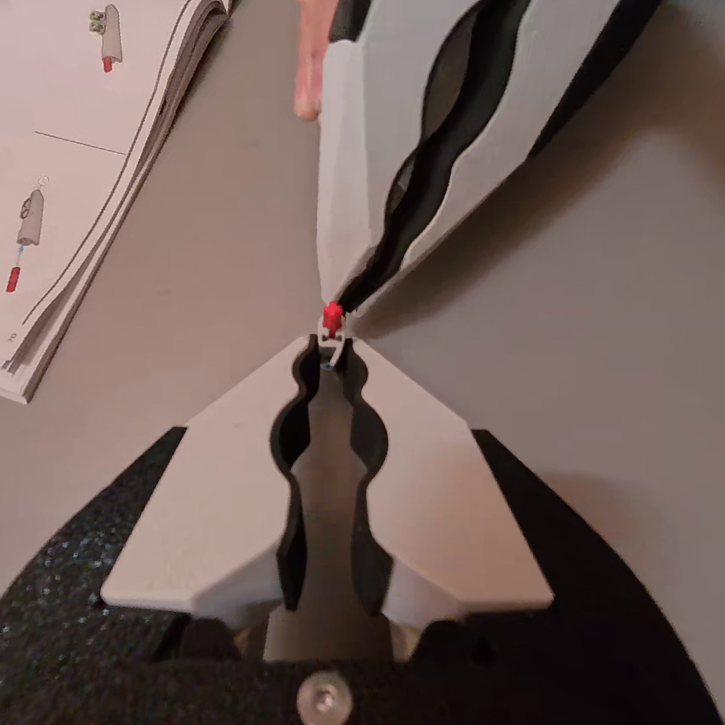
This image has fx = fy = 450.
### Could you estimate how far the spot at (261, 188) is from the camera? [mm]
Depth: 187 millimeters.

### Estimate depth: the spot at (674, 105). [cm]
Close to 20 centimeters.

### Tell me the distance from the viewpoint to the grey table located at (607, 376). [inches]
The grey table located at (607, 376) sits about 6 inches away.

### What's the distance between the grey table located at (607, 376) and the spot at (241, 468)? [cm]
Around 13 centimeters.

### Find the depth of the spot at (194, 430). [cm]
It's 9 centimeters away.

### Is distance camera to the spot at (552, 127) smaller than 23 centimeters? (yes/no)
yes

